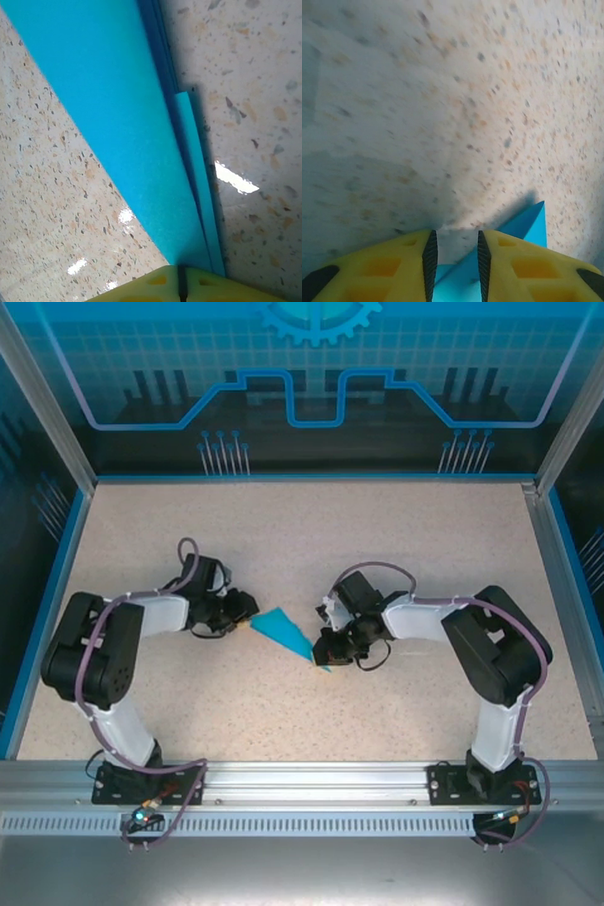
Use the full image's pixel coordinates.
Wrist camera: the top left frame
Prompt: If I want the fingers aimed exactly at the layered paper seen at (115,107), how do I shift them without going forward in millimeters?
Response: 20 to the left / 54 up

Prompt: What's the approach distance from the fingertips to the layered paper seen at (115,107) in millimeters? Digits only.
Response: 14

